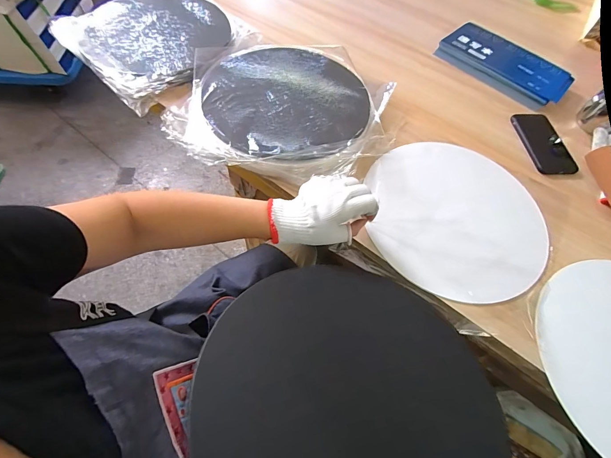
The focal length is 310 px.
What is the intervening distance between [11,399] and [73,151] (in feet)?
5.64

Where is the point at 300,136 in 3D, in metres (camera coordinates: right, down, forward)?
(-0.009, -0.157, 0.529)

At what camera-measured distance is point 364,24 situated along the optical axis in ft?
2.53

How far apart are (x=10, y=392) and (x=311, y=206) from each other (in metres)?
0.31

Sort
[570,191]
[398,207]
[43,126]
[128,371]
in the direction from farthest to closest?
[43,126]
[570,191]
[398,207]
[128,371]

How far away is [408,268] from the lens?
1.495 ft

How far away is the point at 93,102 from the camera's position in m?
1.58

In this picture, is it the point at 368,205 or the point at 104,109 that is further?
the point at 104,109

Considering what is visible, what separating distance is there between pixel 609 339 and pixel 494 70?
549mm

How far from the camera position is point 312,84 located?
1.919ft

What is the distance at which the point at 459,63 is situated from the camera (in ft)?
2.28

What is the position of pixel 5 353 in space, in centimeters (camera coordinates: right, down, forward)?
(-18.0, 7.5, 18.7)

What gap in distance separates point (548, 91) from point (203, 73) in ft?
2.29

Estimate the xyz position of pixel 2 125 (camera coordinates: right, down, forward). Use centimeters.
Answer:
(-147.3, -50.4, 151.6)

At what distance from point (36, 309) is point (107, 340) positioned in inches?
2.12

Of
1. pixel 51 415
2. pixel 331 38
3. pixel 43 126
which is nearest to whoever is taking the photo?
pixel 51 415

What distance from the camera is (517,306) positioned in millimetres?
442

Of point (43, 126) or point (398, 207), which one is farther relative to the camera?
point (43, 126)

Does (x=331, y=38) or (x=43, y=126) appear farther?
(x=43, y=126)

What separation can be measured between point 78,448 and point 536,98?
86.3cm

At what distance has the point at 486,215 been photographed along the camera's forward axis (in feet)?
1.68

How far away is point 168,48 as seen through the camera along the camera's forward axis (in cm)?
62.5

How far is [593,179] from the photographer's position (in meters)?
0.56
